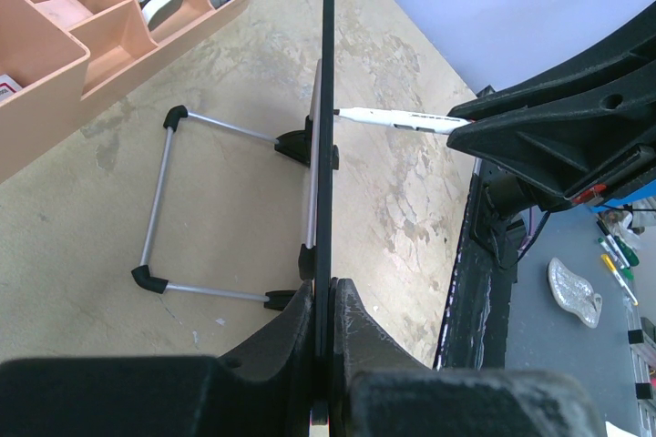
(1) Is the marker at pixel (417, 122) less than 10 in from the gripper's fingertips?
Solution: yes
